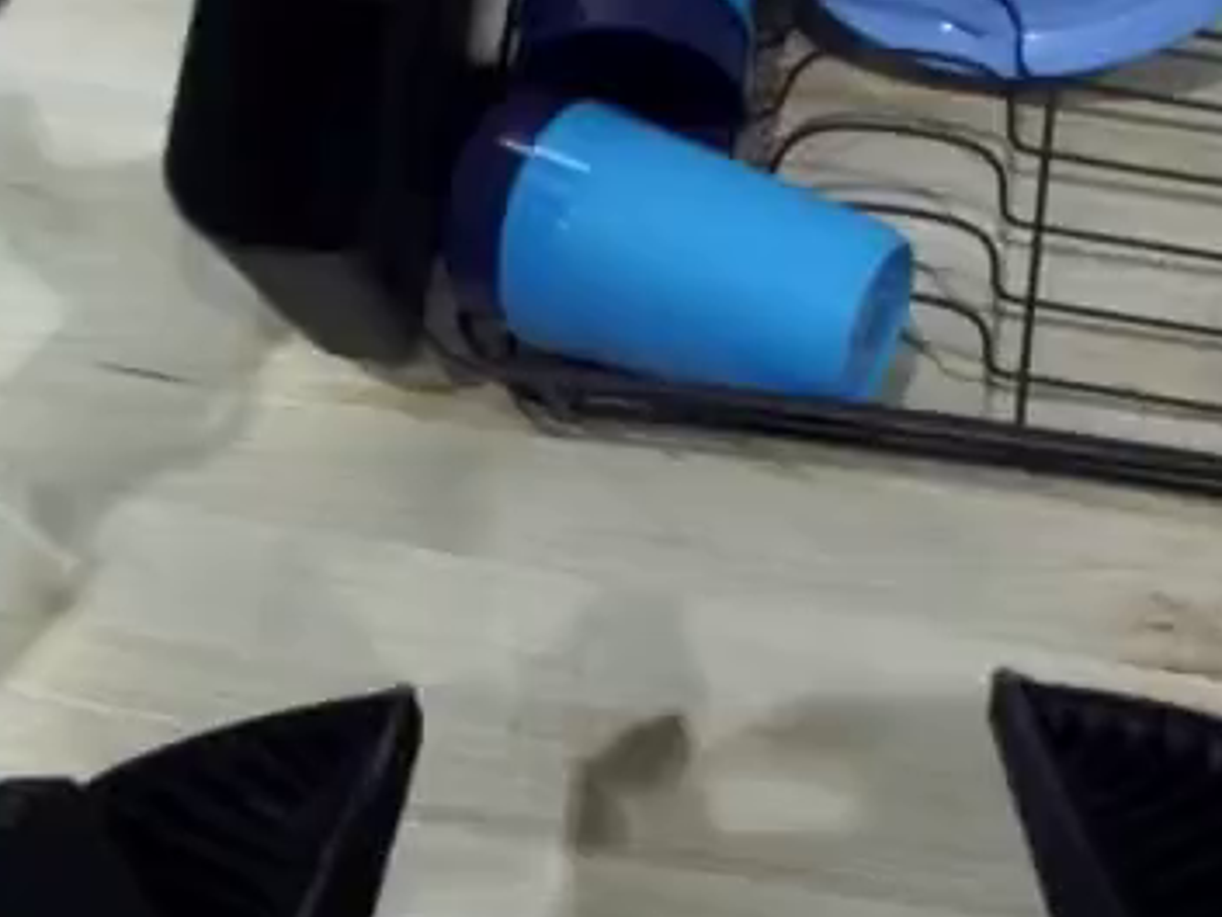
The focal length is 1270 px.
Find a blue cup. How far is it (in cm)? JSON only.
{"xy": [661, 265], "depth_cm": 34.8}
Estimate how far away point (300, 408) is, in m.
0.446
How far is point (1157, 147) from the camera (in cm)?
45.7
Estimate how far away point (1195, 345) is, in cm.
44.6
